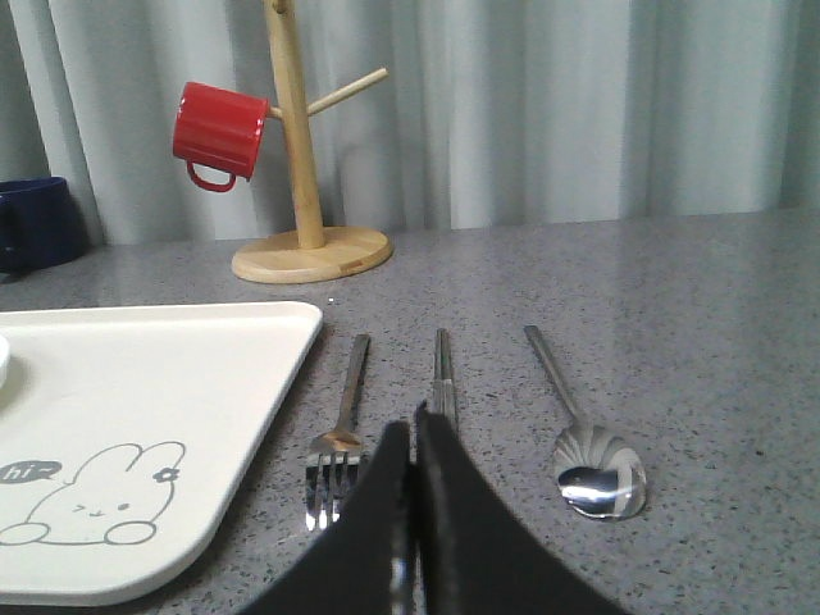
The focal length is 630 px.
Query: Scanning the image column by column from right to left, which do you reach first, the spoon at (584, 442) or the fork at (336, 442)?
Result: the spoon
Query: If the image were rotated by 180 degrees, would the spoon at (584, 442) lie to the right or left of the chopsticks at (442, 370)?
Result: left
